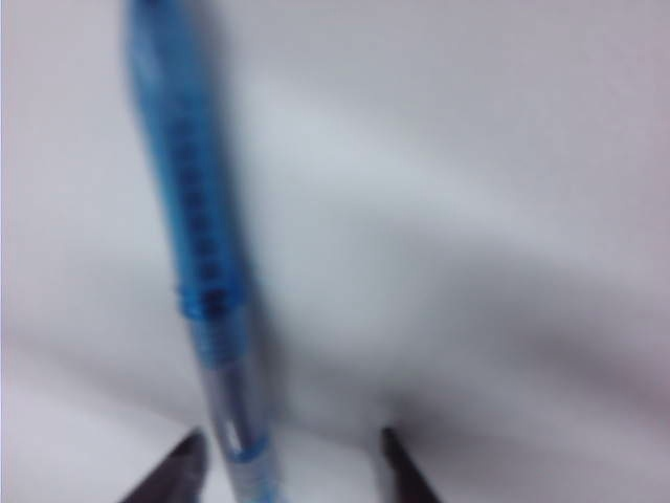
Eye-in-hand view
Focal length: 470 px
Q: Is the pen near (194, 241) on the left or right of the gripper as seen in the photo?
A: Left.
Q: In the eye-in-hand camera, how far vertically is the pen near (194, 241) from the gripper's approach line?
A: 4.2 cm up.
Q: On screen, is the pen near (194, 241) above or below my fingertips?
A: Above.
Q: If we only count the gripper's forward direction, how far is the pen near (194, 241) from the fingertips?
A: 0.5 cm.
